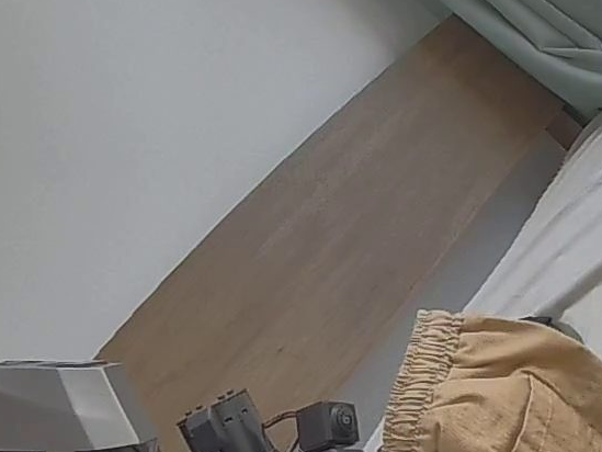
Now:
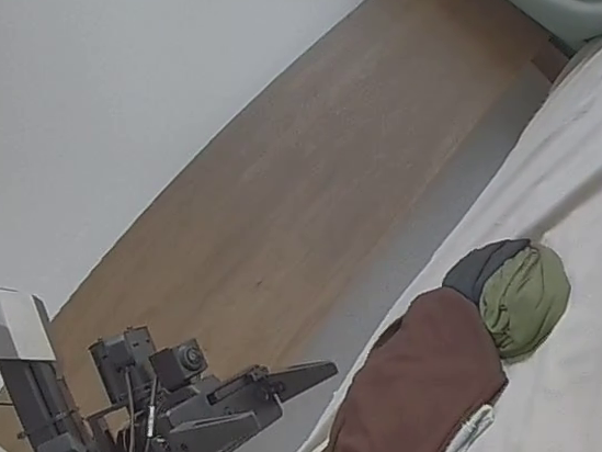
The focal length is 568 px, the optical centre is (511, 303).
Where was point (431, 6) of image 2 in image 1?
[448, 76]
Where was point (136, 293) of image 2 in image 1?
[157, 358]
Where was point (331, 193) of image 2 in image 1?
[352, 261]
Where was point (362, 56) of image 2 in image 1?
[382, 126]
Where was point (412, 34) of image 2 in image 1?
[431, 104]
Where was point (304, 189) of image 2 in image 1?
[325, 257]
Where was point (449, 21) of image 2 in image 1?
[466, 91]
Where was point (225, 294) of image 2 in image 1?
[246, 360]
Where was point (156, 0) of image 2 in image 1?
[181, 67]
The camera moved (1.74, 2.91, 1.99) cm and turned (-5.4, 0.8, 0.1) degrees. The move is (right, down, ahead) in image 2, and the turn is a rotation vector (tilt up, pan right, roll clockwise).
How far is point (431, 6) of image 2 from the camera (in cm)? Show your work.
Same point in image 1: (448, 76)
Lens distortion: too large to triangulate
Depth ≈ 127.3 cm
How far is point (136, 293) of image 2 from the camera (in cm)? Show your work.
Same point in image 1: (157, 358)
Lens distortion: too large to triangulate
Depth ≈ 89.8 cm
